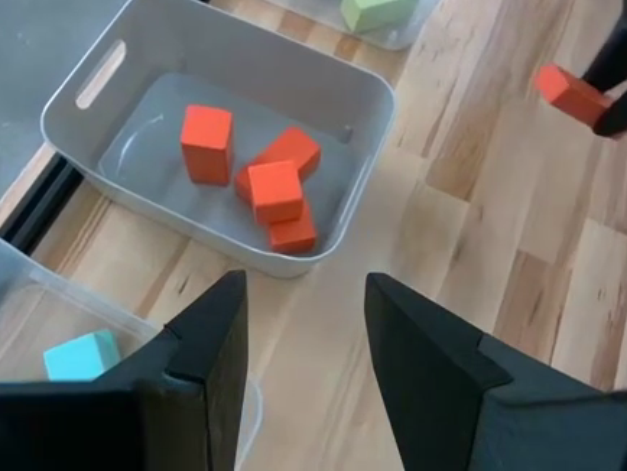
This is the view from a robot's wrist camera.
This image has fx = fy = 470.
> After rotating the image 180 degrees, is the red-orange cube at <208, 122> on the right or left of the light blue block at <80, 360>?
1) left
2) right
1)
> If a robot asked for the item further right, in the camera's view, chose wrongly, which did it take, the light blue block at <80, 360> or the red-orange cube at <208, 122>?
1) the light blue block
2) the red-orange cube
1)
